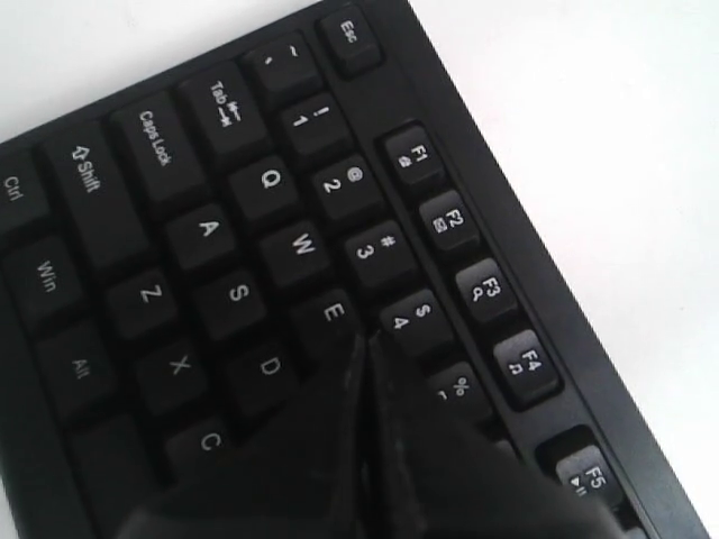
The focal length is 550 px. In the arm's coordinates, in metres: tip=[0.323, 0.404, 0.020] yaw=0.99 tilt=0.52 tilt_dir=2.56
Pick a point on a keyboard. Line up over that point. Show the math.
Keyboard: at (296, 191)
Where the gripper would land: (364, 397)
Error right in the picture ~ -0.018 m
Error up in the picture ~ 0.049 m
Picture right, in the arm's axes = (cos(yaw), sin(yaw)) = (cos(0.99), sin(0.99)) = (0.549, 0.836)
Picture up, in the arm's axes = (-sin(yaw), cos(yaw)) = (-0.836, 0.549)
Move = error right * picture right + error up * picture up = -0.018 * (0.549, 0.836) + 0.049 * (-0.836, 0.549) = (-0.051, 0.012) m
New position = tip + move = (0.323, 0.404) + (-0.051, 0.012) = (0.272, 0.416) m
Length of the move = sqrt((-0.051)**2 + 0.012**2) = 0.052 m
Lined up already (within 0.02 m)? 0.052 >= 0.02, so no
